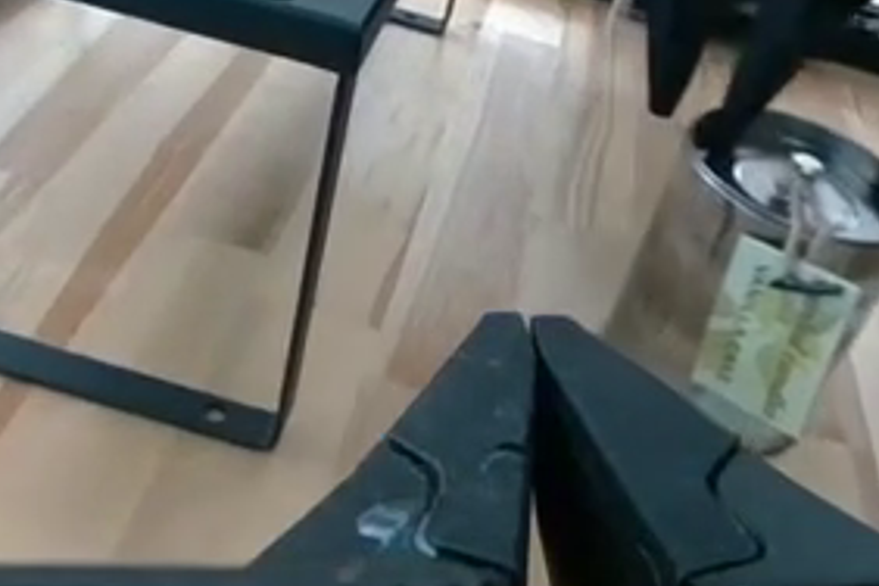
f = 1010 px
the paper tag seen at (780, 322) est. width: 3.7 cm
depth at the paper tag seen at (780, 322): 29.6 cm
